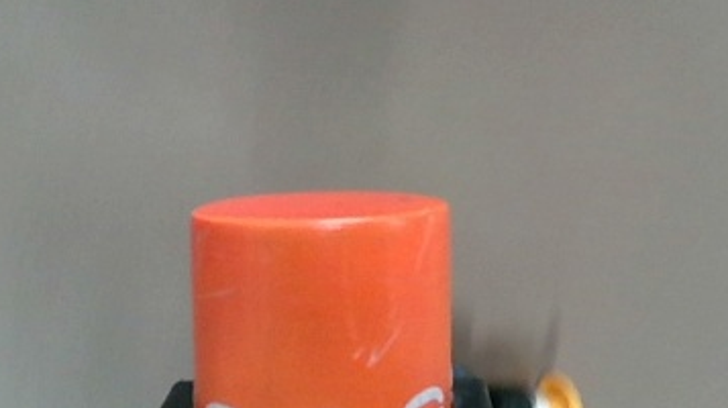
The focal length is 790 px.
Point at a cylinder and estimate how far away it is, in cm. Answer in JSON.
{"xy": [321, 288], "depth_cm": 11.9}
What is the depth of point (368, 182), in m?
0.282
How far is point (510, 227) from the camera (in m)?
0.301
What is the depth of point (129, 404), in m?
0.264
